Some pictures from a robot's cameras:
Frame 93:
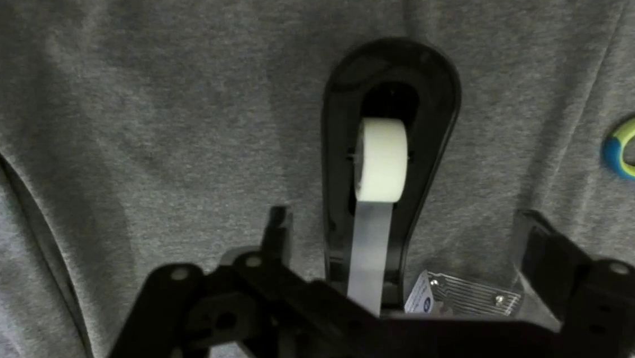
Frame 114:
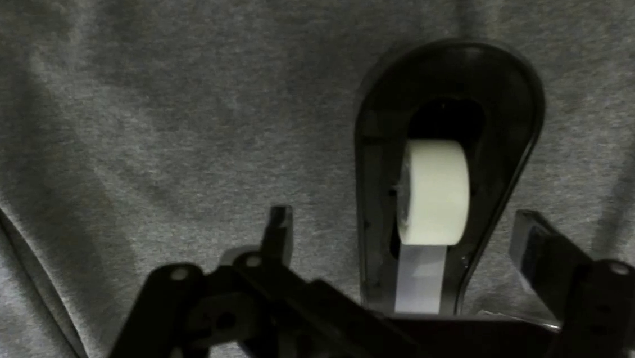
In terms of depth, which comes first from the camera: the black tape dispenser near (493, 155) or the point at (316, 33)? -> the black tape dispenser near (493, 155)
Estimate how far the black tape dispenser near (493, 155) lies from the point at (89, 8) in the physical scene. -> 0.180 m
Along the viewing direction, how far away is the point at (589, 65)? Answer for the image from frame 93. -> 0.240 m
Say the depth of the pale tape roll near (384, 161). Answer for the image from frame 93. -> 0.192 m
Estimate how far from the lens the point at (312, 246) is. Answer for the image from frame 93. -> 0.287 m
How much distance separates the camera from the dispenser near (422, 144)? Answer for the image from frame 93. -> 0.195 m
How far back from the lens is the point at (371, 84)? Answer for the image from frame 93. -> 0.181 m
